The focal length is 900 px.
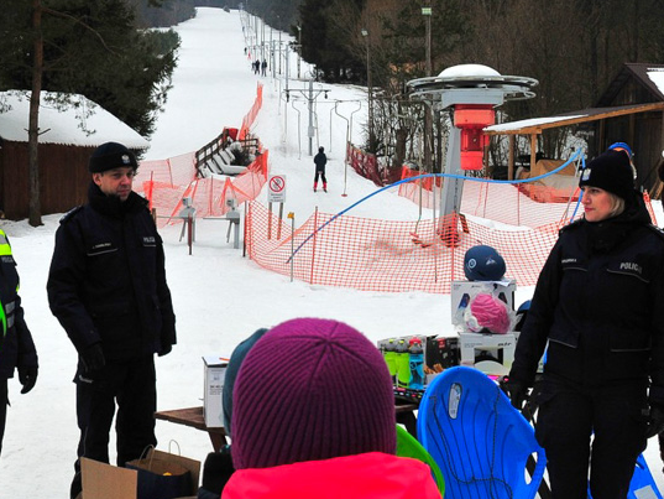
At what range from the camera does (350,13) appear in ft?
211

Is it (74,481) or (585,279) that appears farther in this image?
(74,481)

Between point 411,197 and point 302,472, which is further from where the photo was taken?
point 411,197

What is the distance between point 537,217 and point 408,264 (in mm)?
7149

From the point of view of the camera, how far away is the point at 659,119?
1115 inches

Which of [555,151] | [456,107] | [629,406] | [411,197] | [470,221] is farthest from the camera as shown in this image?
[555,151]

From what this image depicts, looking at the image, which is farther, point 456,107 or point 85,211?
point 456,107

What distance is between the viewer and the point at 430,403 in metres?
4.25

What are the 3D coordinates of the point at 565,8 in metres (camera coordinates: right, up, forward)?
(11.54, 11.91, 44.68)

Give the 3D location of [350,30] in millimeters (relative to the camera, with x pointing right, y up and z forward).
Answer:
(1287, 15278, 62749)

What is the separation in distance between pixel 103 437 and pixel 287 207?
22.8 meters

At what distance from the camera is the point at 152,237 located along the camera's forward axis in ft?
16.2

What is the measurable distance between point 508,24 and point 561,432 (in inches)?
1601

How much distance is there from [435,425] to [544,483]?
132 centimetres

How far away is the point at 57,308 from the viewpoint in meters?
4.54

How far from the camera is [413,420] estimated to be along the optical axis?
15.5ft

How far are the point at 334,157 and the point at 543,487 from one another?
4150cm

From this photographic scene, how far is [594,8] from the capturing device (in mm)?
47142

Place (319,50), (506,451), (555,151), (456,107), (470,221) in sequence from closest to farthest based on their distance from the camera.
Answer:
1. (506,451)
2. (456,107)
3. (470,221)
4. (555,151)
5. (319,50)

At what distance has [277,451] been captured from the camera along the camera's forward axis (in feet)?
4.42

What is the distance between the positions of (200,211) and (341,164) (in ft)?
61.5

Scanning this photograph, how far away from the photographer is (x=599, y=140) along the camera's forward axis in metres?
31.9

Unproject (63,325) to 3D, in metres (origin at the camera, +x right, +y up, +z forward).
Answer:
(-1.38, -0.39, 4.57)
